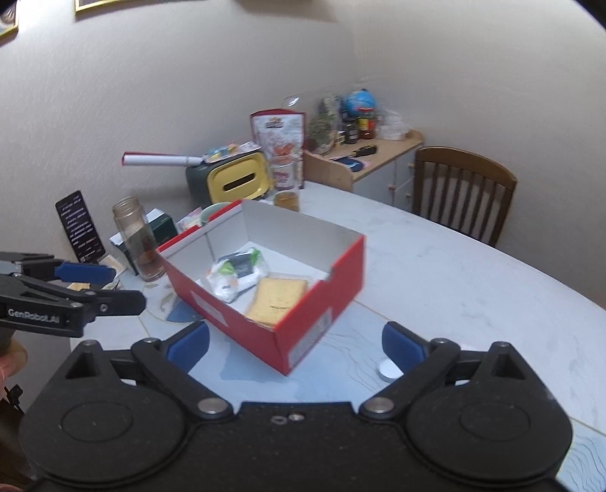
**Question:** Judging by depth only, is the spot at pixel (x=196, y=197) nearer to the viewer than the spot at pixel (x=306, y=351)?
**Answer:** no

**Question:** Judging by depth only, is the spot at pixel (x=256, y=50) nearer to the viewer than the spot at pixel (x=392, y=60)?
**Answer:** yes

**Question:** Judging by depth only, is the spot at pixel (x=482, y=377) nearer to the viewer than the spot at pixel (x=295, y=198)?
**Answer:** yes

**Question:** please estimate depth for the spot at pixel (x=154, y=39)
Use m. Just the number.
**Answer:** 0.50

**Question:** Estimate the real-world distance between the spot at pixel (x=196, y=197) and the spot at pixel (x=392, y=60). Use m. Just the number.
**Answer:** 1.00

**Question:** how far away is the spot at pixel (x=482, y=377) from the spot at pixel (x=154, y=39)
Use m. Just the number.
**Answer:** 0.87

